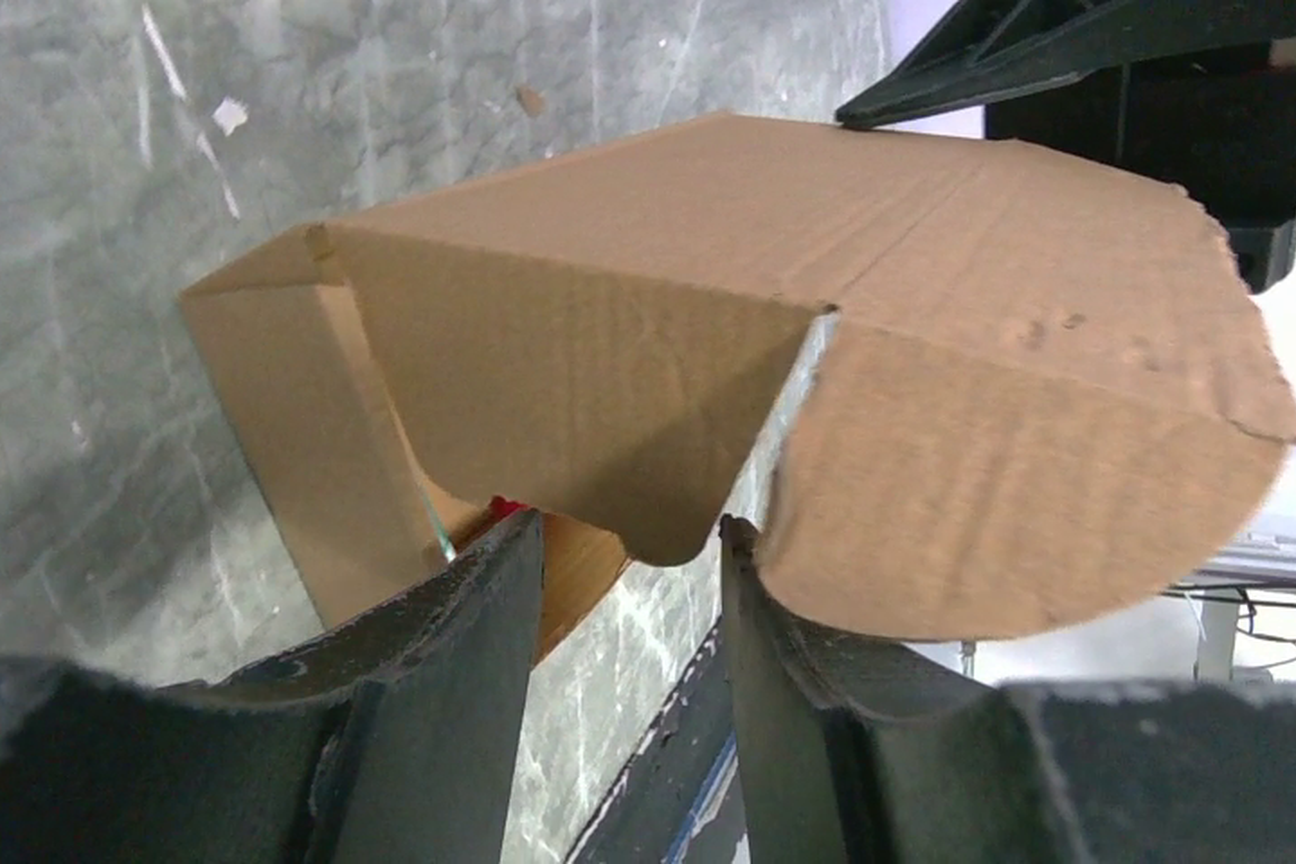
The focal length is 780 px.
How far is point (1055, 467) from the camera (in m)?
0.09
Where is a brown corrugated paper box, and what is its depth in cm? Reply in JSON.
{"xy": [533, 324], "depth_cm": 12.2}
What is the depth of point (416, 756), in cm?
7.0
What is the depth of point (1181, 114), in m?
0.23
